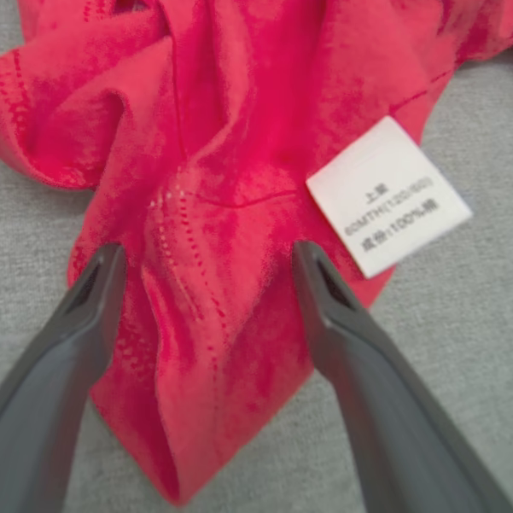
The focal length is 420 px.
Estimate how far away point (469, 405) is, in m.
0.121
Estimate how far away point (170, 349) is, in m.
0.089
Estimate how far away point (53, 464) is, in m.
0.063
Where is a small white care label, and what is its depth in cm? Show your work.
Location: (387, 195)
Endpoints: (351, 144), (421, 248)
Apparent span = √((421 − 351)² + (248 − 144)²) = 125 px
Physical span ≈ 3.0 cm
Distance = focal length × physical span / apparent span = 420 × 3.0 / 125 = 10.1 cm
